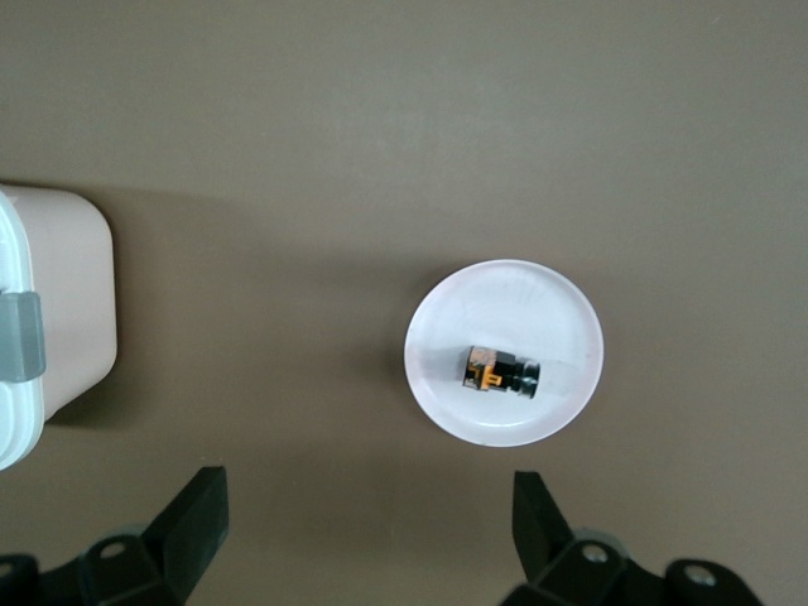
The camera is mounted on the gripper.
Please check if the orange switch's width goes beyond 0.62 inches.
Yes.
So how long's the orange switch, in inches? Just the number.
2.6
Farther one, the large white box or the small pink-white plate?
small pink-white plate
